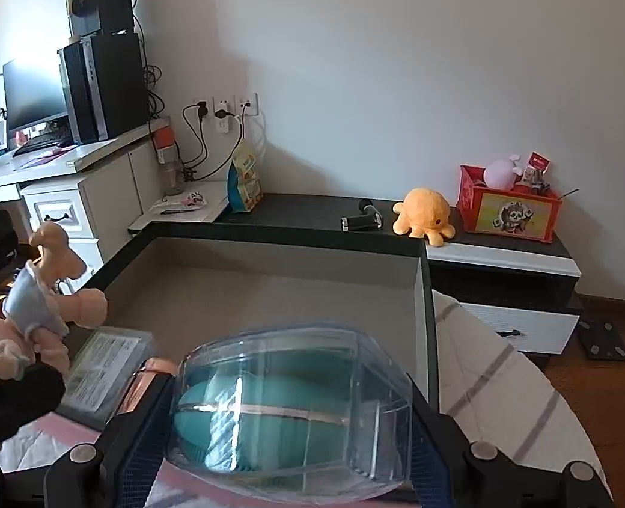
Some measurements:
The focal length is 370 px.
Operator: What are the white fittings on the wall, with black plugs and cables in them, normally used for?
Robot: Supplying electrical power
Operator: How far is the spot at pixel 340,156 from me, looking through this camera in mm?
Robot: Somewhere near 1303 millimetres.
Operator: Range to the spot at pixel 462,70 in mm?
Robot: Estimated at 1072 millimetres.
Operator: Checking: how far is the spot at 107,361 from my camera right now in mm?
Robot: I'd say 229 millimetres.
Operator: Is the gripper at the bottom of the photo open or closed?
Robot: The gripper is open, with its jaws apart on either side of a clear plastic container.
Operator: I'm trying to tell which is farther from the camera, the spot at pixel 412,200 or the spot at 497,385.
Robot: The spot at pixel 412,200 is further away.
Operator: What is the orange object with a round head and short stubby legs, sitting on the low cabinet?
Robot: A plush octopus toy
